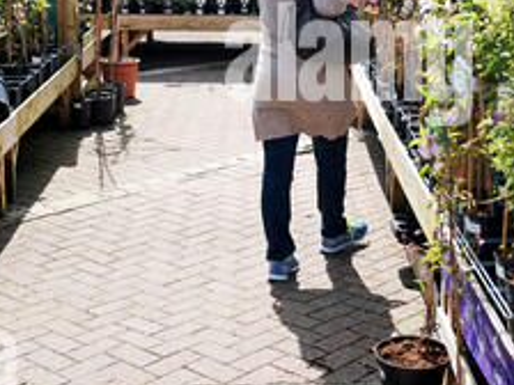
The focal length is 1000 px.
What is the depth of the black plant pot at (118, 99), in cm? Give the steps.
Endpoints: (115, 81), (121, 116)
True span ≈ 28.6 cm
Span in the image = √((121 - 115)² + (116 - 81)²) = 36 px
Distance = focal length × true span / span in the image = 1000 × 28.6 / 36 = 794.4 cm
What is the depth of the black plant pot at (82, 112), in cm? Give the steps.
Endpoints: (84, 98), (84, 129)
True span ≈ 23.4 cm
Span in the image = 129 - 98 = 31 px
Distance = focal length × true span / span in the image = 1000 × 23.4 / 31 = 754.8 cm
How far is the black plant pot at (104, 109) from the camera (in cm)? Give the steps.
Endpoints: (104, 86), (104, 127)
True span ≈ 31.0 cm
Span in the image = 127 - 86 = 41 px
Distance = focal length × true span / span in the image = 1000 × 31.0 / 41 = 756.1 cm
